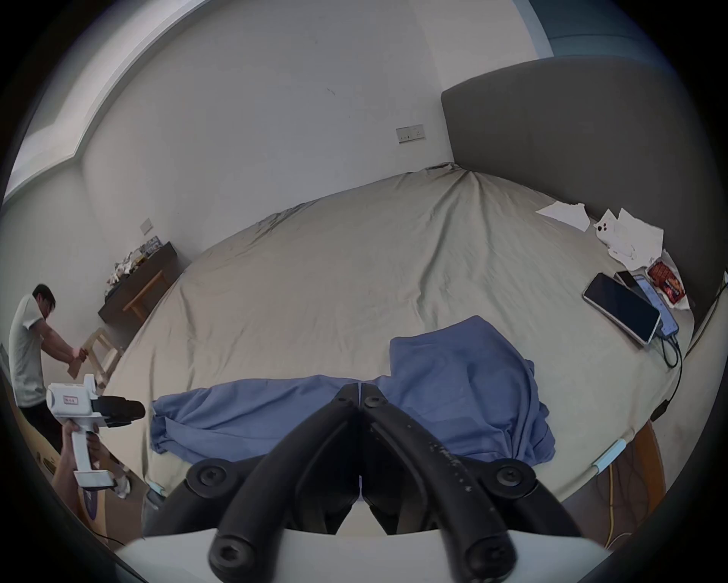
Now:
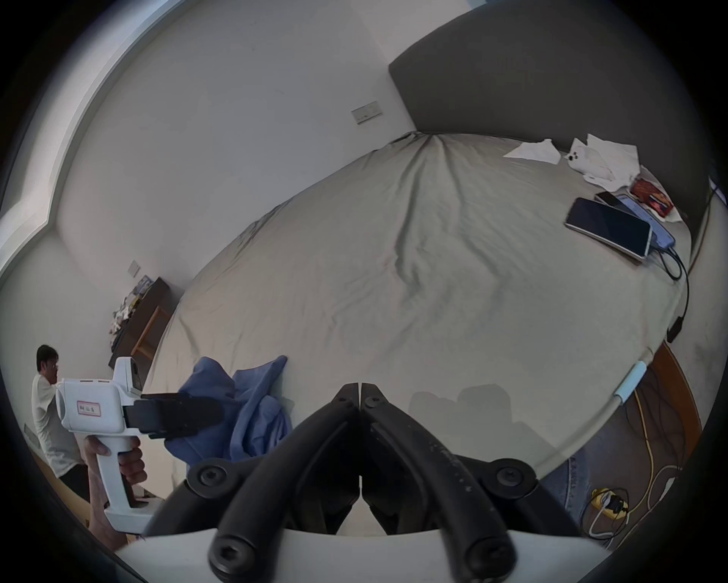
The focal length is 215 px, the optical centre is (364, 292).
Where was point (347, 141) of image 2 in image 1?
[385, 157]
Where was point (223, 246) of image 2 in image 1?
[239, 230]
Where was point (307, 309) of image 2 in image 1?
[319, 322]
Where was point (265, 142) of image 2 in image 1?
[305, 138]
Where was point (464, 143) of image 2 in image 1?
[499, 188]
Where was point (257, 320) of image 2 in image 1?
[264, 319]
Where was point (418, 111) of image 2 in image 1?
[460, 145]
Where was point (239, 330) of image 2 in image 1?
[243, 323]
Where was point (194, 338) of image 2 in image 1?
[192, 315]
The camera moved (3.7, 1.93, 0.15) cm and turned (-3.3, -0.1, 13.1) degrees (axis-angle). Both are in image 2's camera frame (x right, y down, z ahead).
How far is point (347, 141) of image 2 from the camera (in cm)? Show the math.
In image 1: (385, 157)
Lens distortion: too large to triangulate
Depth ≈ 112.9 cm
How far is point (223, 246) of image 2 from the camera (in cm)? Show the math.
In image 1: (239, 230)
Lens distortion: too large to triangulate
Depth ≈ 134.1 cm
